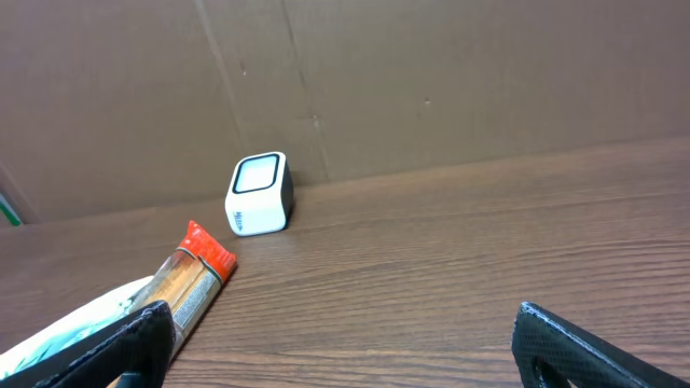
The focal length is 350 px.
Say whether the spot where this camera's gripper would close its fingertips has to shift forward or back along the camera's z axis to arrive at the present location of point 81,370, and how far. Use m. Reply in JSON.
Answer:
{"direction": "back", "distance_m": 0.032}

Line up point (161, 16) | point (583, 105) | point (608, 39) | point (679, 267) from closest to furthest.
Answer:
point (679, 267)
point (608, 39)
point (583, 105)
point (161, 16)

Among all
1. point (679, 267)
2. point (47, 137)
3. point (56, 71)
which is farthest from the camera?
point (47, 137)

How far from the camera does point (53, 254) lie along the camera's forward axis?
64.4cm

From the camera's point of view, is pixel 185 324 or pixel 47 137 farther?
pixel 47 137

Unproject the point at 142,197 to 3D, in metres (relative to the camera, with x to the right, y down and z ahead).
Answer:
(-0.443, 0.012, 0.774)

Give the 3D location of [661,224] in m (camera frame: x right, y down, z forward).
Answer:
(0.335, 0.034, 0.363)

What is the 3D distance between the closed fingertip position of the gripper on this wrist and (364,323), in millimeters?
255

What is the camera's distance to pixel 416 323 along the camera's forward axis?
319mm

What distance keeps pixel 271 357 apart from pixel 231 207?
0.861 feet

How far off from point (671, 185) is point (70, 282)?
0.839m

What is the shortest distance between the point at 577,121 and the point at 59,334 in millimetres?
731

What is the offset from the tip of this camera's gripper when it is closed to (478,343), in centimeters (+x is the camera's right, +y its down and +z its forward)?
(11.3, 8.9, 19.2)

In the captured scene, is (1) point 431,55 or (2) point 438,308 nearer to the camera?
(2) point 438,308

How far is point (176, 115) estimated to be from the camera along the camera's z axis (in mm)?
669

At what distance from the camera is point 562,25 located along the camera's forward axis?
19.43 inches

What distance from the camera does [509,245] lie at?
387mm

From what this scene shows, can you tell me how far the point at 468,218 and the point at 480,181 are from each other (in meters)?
0.106

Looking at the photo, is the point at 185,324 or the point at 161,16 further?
the point at 161,16

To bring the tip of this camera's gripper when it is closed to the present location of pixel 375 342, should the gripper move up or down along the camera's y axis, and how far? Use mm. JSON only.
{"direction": "down", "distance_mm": 99}

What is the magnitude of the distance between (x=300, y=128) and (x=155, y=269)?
12.89 inches

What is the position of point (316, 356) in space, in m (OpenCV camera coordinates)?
(-0.023, 0.146, 0.311)

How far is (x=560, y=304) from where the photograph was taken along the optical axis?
302mm

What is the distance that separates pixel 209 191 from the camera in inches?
28.80

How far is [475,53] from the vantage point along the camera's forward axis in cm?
53.0

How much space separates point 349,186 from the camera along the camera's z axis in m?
0.623

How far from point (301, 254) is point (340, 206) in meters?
0.129
